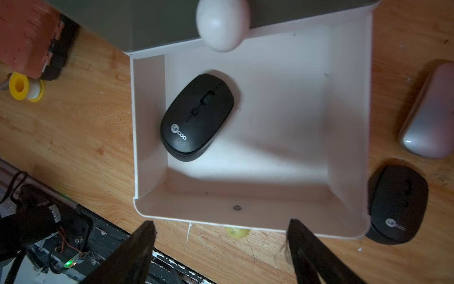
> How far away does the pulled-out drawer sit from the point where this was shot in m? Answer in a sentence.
The pulled-out drawer lies at roughly 0.123 metres from the camera.
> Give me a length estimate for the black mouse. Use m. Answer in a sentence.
The actual length of the black mouse is close to 0.094 metres.
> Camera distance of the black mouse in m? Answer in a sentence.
The black mouse is at a depth of 0.165 metres.
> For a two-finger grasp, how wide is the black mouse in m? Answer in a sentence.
A gripper closing on the black mouse needs an opening of about 0.058 metres.
